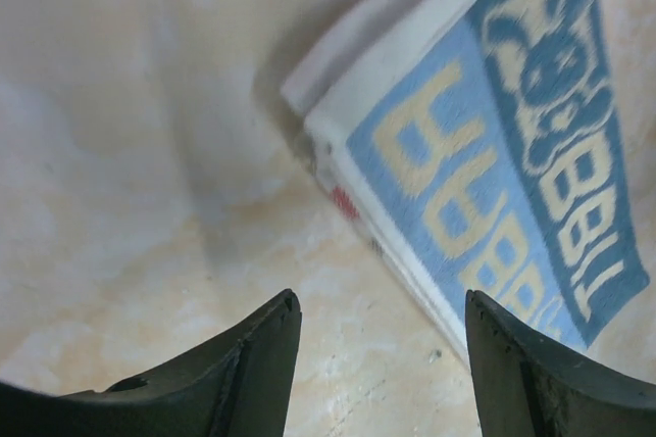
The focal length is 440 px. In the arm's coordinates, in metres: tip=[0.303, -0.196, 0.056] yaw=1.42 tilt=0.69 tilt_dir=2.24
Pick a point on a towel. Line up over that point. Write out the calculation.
Towel: pixel (459, 112)
Spot straight below the gripper: (328, 255)
Gap right in the picture ≈ 0.050 m
Gap up in the picture ≈ 0.057 m
Picture right, in the arm's axes = (cos(yaw), sin(yaw)) = (cos(1.42), sin(1.42)) = (0.150, 0.989)
Picture up, in the arm's axes = (-sin(yaw), cos(yaw)) = (-0.989, 0.150)
Move = gap right * picture right + gap up * picture up = 0.050 * (0.150, 0.989) + 0.057 * (-0.989, 0.150) = (-0.049, 0.058) m
New position = tip + move = (0.303, -0.196) + (-0.049, 0.058) = (0.254, -0.138) m
Distance to move = sqrt((-0.049)^2 + 0.058^2) = 0.076 m
Lined up to begin with (within 0.02 m)? 0.076 >= 0.02, so no
